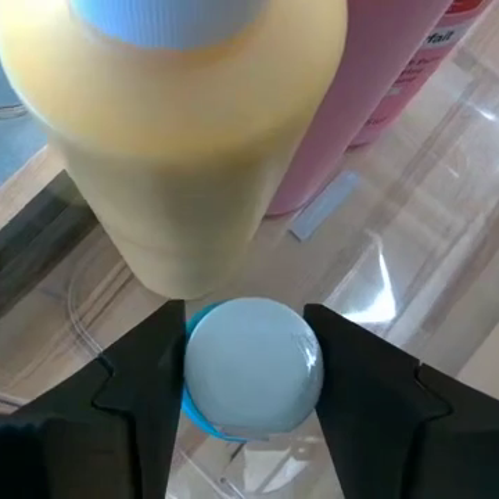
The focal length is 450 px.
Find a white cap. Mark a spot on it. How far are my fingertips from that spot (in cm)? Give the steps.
Where the fingertips would meet: at (247, 331), depth ≈ 11.0 cm
White cap: at (252, 373), depth ≈ 8.2 cm
Forward = object depth - fingertip depth = 8.2 - 11.0 = -2.8 cm
Right of the fingertips ≈ -0.1 cm
Down from the fingertips ≈ 0.3 cm
Distance = √(forward² + right² + down²) = √((-2.8)² + (-0.1)² + 0.3²) = 2.8 cm
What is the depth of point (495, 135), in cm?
20.6
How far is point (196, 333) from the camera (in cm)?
8.7
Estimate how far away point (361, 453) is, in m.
0.075
